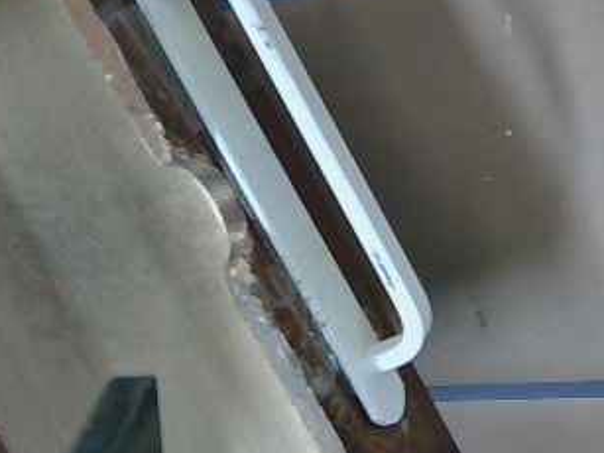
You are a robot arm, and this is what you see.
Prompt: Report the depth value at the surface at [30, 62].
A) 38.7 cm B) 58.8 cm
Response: A

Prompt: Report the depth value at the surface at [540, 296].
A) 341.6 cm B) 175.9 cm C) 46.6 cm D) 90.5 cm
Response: C

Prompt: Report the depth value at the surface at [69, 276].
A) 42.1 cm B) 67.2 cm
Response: A

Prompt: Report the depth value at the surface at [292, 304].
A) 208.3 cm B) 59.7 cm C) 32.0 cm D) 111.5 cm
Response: C

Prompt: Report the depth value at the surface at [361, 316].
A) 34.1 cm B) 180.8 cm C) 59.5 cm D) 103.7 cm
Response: A

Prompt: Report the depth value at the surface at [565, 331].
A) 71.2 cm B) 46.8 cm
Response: B

